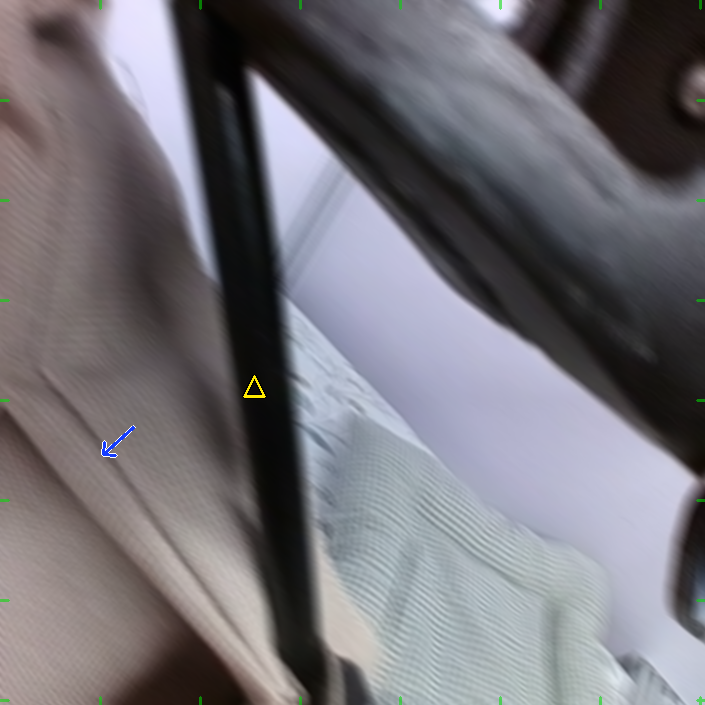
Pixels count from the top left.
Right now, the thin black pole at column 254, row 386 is 6.1 cm from the gripper tips.
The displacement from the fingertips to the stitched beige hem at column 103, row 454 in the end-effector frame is 2.4 cm to the left, 5.2 cm up and 0.5 cm back.
